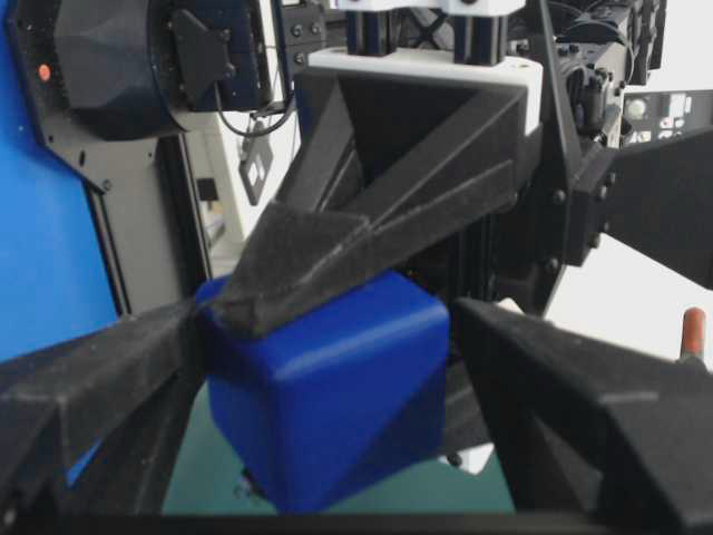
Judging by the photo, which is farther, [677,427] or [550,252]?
[550,252]

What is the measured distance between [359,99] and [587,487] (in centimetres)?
11.7

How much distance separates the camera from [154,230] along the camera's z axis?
2.136ft

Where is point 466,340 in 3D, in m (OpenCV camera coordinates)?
(0.024, 0.013, 0.151)

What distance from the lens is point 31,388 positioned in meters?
0.094

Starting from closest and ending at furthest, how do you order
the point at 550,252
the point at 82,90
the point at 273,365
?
the point at 273,365
the point at 550,252
the point at 82,90

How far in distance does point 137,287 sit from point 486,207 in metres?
0.499

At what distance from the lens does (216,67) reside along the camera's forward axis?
505 millimetres

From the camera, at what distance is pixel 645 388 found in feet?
0.312

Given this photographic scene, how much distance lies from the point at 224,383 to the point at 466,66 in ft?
0.331

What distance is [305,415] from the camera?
134mm

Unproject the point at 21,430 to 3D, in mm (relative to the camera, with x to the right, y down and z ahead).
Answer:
(-37, 17, 82)

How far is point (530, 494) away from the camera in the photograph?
126mm

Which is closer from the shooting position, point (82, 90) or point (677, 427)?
point (677, 427)

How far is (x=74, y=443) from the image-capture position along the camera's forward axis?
9.3cm

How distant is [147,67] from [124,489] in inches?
16.48

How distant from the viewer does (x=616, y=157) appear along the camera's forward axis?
0.238 meters

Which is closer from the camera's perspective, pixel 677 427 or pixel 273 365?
pixel 677 427

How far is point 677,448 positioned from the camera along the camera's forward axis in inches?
3.18

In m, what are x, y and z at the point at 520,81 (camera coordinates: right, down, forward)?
(0.042, -0.048, 0.178)

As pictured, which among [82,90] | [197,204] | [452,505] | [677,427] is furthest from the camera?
[197,204]

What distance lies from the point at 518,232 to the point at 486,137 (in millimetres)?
68
